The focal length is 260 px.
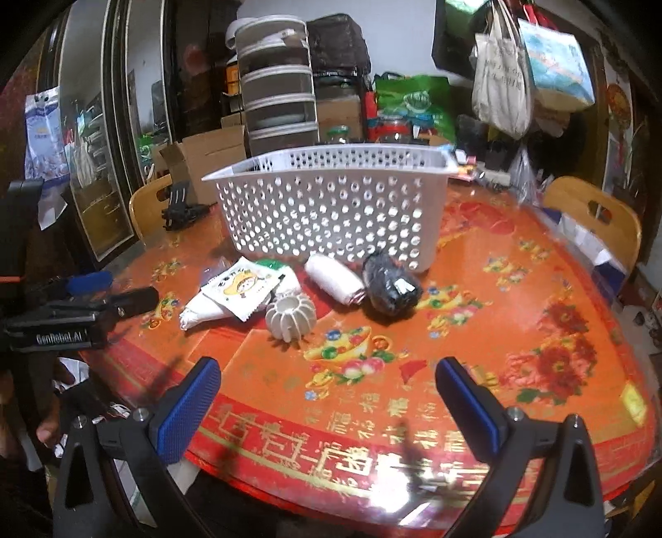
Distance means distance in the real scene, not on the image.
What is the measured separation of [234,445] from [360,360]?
0.395ft

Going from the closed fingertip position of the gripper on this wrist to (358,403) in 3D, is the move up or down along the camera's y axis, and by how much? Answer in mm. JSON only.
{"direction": "down", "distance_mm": 50}

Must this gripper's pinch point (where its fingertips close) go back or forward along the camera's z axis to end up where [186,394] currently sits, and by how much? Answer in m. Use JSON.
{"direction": "back", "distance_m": 0.053}

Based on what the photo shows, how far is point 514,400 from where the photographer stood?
0.143 m

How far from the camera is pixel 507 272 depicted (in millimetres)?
271

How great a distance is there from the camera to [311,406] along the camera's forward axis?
6.76 inches

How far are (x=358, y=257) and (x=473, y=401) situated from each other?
0.221 m

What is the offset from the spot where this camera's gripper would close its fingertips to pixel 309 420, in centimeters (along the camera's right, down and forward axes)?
(-1.4, 6.0, 3.3)

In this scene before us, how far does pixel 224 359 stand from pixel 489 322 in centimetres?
25.6

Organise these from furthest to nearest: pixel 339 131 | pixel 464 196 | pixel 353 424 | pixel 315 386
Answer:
pixel 339 131 > pixel 464 196 > pixel 315 386 > pixel 353 424

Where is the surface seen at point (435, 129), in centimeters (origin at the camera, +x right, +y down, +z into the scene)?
(50.8, -73.1, 96.1)

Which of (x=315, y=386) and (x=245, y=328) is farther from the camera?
(x=245, y=328)

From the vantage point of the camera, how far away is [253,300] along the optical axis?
0.234 meters

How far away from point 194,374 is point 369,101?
4.568ft

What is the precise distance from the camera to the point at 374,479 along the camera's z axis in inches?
4.81

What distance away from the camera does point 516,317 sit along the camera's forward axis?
210mm

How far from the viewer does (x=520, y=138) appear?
2.050 feet

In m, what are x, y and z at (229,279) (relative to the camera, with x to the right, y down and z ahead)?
(-0.102, -0.005, 0.250)

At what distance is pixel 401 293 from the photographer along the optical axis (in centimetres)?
21.2

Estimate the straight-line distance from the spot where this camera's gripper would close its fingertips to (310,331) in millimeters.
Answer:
105

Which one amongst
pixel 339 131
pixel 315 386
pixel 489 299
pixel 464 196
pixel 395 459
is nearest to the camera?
pixel 395 459

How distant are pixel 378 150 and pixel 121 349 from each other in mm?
470

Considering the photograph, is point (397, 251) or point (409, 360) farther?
point (397, 251)

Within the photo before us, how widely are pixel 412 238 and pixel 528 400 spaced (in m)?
0.188

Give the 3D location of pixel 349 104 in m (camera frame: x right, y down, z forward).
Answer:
(0.097, -0.815, 0.937)

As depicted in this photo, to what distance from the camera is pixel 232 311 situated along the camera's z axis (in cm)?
22.6

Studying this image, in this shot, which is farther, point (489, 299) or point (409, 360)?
point (489, 299)
